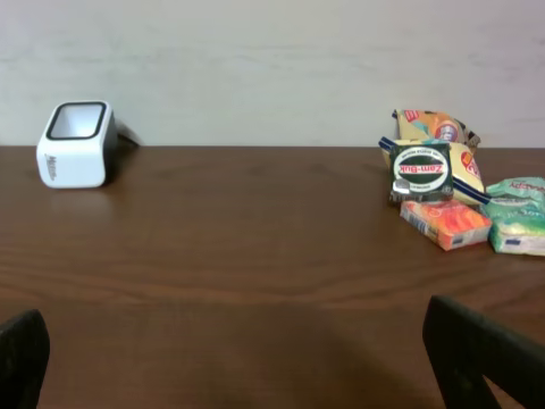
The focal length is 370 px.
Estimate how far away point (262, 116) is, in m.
0.587
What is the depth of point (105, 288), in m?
0.344
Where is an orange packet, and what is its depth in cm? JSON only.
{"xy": [450, 223], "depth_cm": 37.5}
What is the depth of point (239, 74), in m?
0.553
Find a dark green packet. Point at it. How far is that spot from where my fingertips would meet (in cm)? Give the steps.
Where the fingertips would meet: at (227, 338), depth ≈ 9.5 cm
Dark green packet: at (421, 181), depth ≈ 41.1 cm
Ahead = object depth − fingertip depth = 41.1 − 9.5 = 31.6 cm
Right of the fingertips ≈ 21.7 cm
Down from the fingertips ≈ -5.9 cm
Straight-line distance = √(ahead² + right² + down²) = √(31.6² + 21.7² + (-5.9)²) = 38.8 cm
